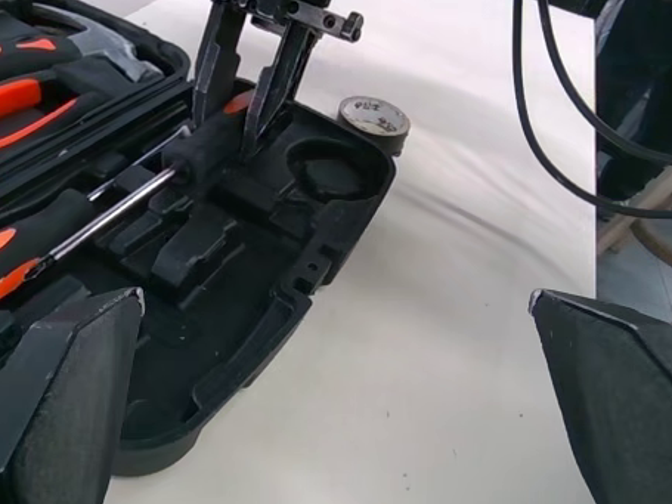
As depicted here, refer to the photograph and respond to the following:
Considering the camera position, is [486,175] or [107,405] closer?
[107,405]

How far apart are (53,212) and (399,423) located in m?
0.17

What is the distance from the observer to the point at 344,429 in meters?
0.23

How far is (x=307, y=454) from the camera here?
0.22 metres

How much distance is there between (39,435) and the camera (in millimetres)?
60

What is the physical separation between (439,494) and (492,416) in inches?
1.91

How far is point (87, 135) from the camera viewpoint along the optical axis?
0.28 meters

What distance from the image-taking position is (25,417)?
0.195 ft

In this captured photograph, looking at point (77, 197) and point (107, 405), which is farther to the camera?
point (77, 197)

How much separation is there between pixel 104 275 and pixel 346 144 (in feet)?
0.56

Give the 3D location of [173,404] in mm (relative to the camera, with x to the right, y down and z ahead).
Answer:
(-60, 56, 207)

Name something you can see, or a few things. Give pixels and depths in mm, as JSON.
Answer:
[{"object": "black tool case", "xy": [207, 343], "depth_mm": 231}]

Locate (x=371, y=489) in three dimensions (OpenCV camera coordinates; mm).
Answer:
(13, 90, 218)

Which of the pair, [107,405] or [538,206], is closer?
[107,405]

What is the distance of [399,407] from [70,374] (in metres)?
0.20

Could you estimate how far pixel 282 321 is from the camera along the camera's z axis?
242mm

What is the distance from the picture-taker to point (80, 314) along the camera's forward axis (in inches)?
3.16

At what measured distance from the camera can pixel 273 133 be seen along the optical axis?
330mm
